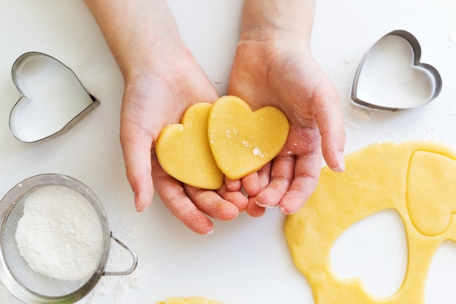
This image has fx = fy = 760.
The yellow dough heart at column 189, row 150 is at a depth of 22.3in.
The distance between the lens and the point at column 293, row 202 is 21.6in.
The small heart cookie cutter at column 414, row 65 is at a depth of 24.2in.
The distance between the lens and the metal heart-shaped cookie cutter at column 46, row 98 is 23.7in.
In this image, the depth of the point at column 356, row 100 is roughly 23.8in.
